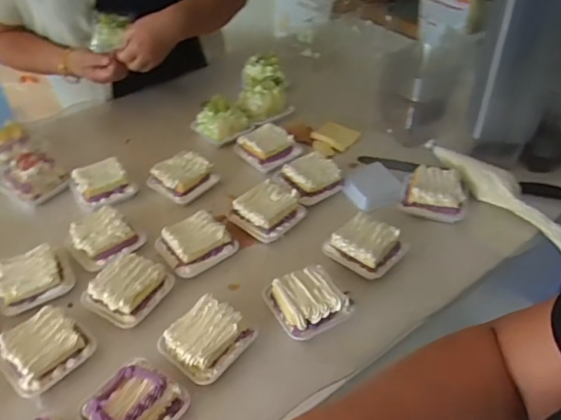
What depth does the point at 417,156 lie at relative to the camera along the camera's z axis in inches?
36.11

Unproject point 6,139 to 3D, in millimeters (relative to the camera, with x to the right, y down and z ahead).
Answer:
(-488, -125, 874)

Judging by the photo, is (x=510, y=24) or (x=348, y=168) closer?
(x=510, y=24)

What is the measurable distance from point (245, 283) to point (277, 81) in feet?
1.407

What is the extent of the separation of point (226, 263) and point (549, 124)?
629 millimetres

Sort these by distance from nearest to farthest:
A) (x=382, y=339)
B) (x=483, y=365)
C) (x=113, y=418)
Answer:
(x=483, y=365) < (x=113, y=418) < (x=382, y=339)

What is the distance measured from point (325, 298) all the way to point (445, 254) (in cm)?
22.5

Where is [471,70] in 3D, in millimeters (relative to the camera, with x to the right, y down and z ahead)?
(335, -245, 882)

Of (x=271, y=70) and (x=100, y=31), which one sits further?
(x=271, y=70)

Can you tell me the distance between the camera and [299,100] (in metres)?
1.171

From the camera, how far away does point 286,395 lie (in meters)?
0.617

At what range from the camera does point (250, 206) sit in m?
0.750

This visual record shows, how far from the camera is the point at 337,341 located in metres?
0.649

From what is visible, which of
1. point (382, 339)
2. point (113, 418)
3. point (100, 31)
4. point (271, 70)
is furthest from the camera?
point (271, 70)

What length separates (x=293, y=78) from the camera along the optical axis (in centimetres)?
111.3

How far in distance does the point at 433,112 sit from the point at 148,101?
618 mm

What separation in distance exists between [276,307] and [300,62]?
0.639 metres

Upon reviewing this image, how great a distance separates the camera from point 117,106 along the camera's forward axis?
107.5 centimetres

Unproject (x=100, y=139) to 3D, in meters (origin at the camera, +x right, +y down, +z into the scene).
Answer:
(-0.407, -0.158, 1.112)

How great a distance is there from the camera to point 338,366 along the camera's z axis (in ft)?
2.071

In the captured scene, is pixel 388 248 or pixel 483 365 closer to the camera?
pixel 483 365

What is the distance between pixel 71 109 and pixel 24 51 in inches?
5.85

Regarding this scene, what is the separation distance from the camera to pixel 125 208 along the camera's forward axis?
2.744 feet
